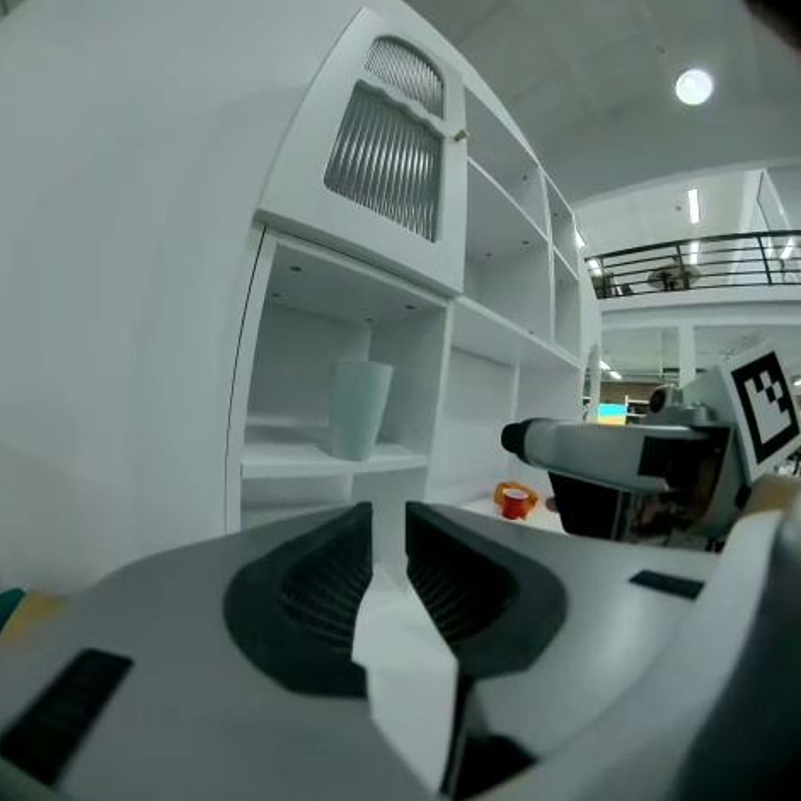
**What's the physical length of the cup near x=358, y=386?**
Around 4.6 inches

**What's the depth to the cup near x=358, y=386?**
Around 11.5 inches

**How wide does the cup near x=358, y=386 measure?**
Around 2.6 inches

